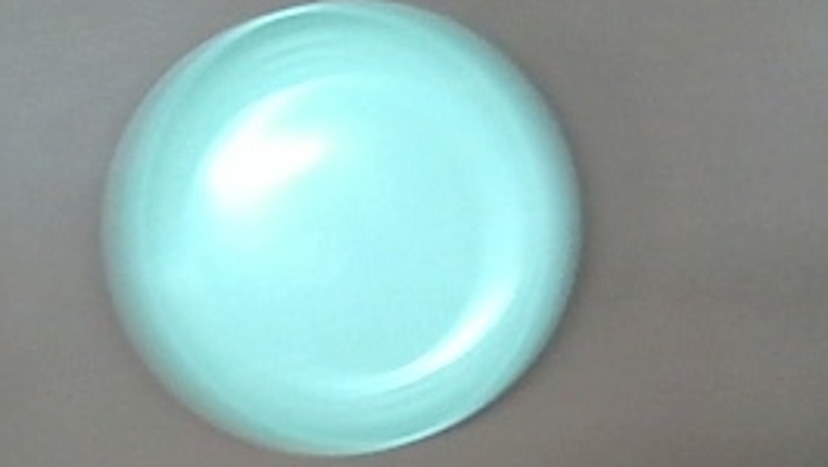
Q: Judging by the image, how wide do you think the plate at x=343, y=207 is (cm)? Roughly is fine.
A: About 22 cm, judging by the image.
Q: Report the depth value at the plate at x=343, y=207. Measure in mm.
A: Roughly 551 mm from the viewpoint.
